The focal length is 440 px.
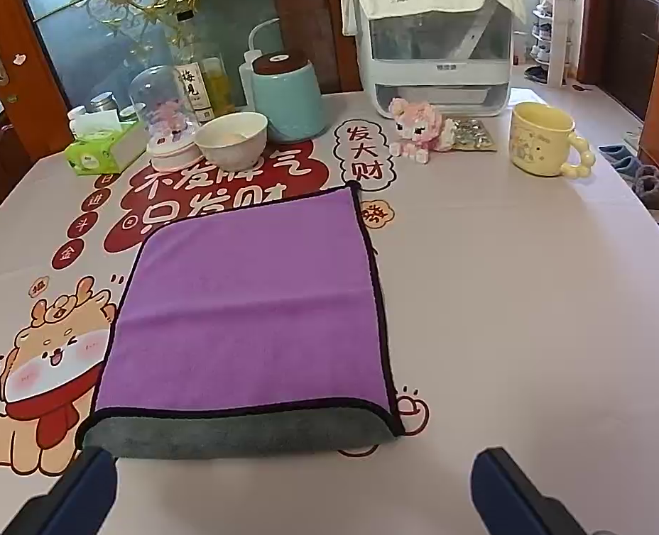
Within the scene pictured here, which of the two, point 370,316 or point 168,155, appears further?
point 168,155

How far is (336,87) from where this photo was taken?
84.5 centimetres

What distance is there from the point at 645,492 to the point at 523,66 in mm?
3337

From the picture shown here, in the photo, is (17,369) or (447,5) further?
(447,5)

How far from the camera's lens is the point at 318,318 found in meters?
0.422

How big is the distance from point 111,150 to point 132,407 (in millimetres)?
500

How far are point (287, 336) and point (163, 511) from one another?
0.198m

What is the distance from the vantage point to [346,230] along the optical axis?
0.510 meters

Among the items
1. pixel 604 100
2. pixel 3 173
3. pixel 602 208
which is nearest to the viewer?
pixel 602 208

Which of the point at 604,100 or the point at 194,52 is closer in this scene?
the point at 194,52

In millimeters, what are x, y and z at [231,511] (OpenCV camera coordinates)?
(-75, 191, 295)

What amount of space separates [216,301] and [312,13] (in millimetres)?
616

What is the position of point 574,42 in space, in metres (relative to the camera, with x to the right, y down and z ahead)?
(1.790, -1.688, 2.493)

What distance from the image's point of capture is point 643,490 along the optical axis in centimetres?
26.2

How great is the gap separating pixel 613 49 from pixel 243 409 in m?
3.503

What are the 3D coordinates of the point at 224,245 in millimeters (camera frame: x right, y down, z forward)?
(-127, -28, 514)

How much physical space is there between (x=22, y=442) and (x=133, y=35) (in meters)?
0.794

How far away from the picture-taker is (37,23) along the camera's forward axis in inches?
26.21

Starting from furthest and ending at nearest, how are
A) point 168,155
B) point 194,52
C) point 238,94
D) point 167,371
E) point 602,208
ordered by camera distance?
point 238,94 → point 194,52 → point 168,155 → point 602,208 → point 167,371

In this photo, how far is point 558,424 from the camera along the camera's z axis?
12.58 inches

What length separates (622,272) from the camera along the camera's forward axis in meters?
0.431

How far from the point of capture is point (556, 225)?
19.45 inches

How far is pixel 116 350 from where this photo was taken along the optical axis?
0.416m
